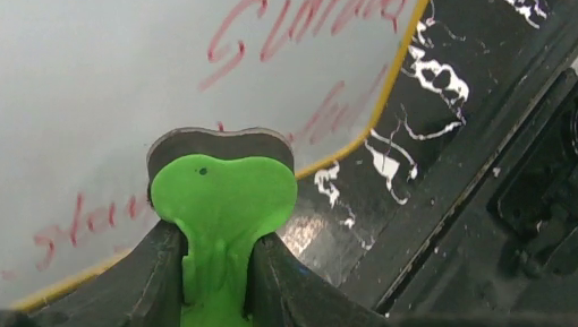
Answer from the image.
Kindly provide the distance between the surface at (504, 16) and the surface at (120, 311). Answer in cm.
Close to 37.7 centimetres.

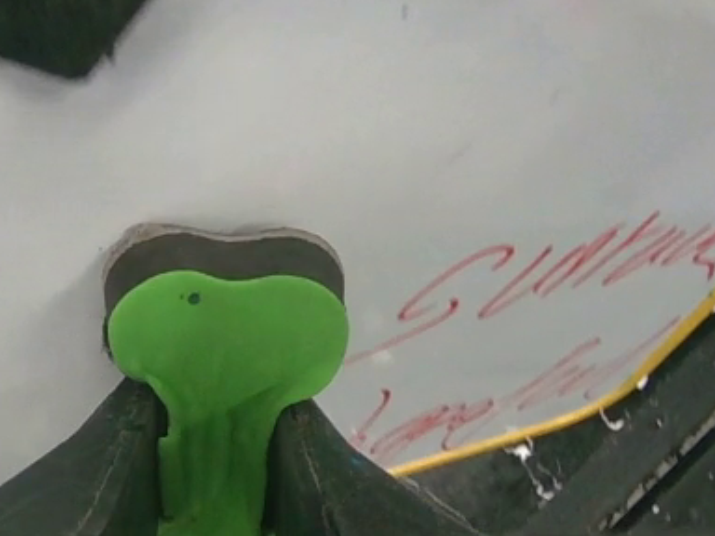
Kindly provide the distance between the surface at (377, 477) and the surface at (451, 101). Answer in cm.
Close to 6.5 centimetres.

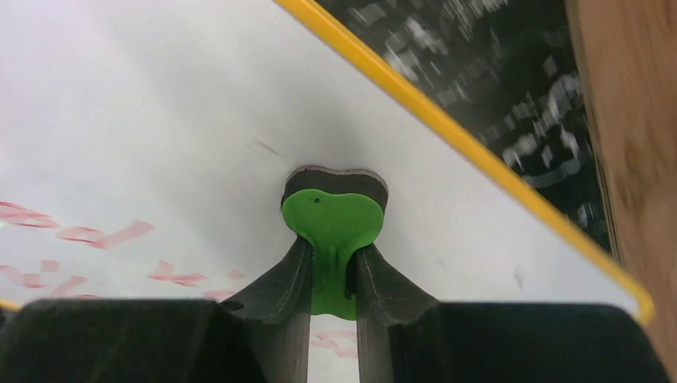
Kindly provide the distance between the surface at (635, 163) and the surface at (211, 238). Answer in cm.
Close to 31.0 centimetres.

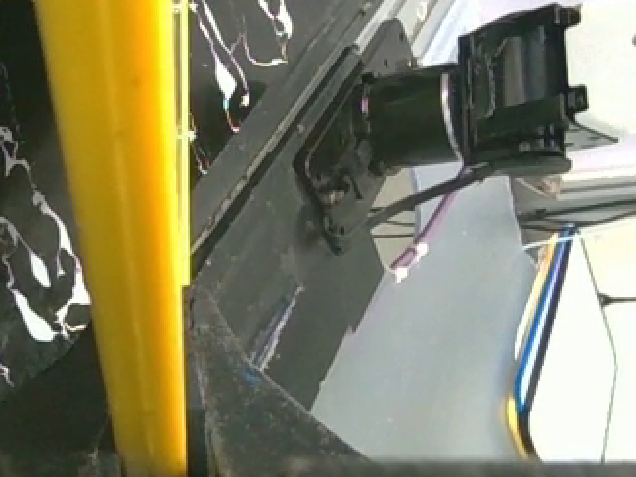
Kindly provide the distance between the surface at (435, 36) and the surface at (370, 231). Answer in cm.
Close to 22.0 centimetres.

